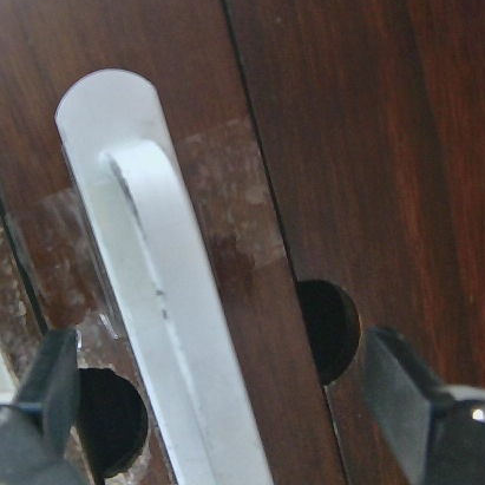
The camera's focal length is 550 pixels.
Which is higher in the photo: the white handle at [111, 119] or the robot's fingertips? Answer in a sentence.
The white handle at [111, 119] is higher in the photo.
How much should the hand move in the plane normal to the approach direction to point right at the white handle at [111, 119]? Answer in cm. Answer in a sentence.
To line the gripper up with the white handle at [111, 119] in its own frame, it should move 3.1 cm left and 6.0 cm up.
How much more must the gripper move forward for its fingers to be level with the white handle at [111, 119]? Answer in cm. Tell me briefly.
0.9 cm ahead.
